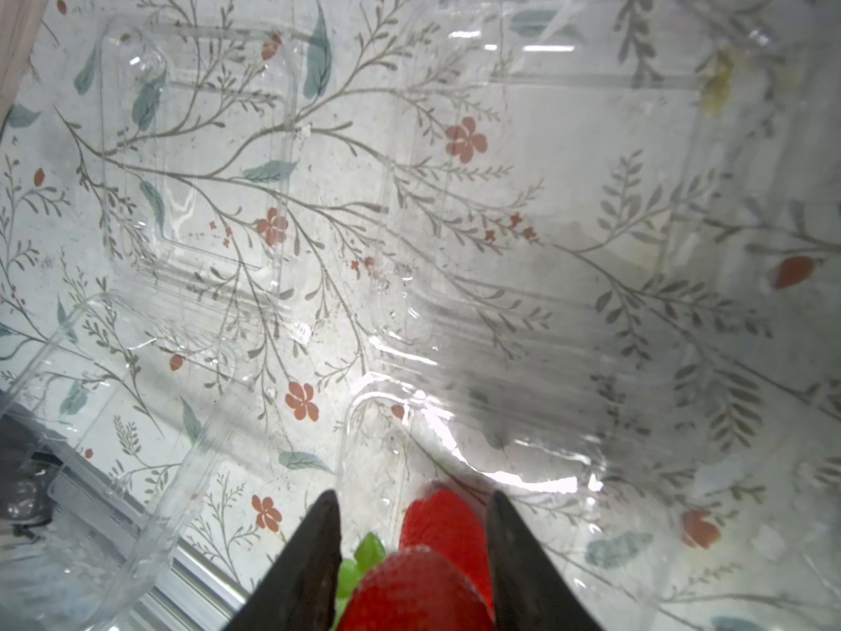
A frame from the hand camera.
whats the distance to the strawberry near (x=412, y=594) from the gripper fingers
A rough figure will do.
1 inch.
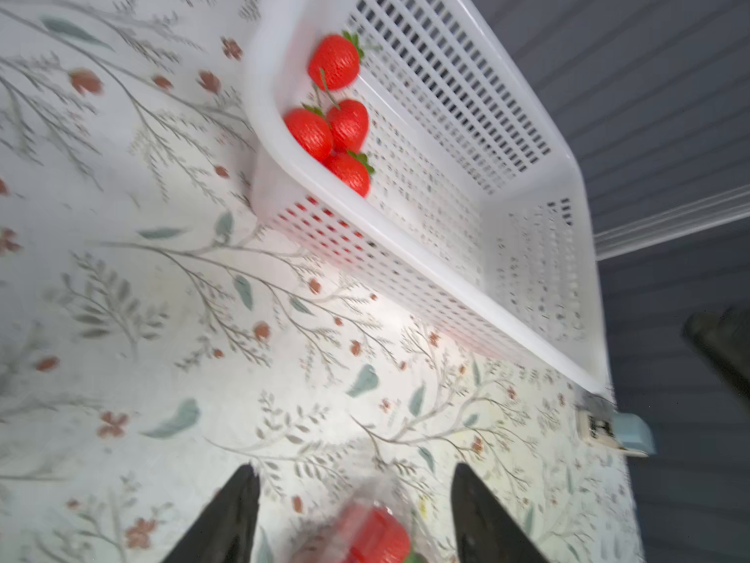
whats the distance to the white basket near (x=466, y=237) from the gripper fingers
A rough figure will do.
13 inches.
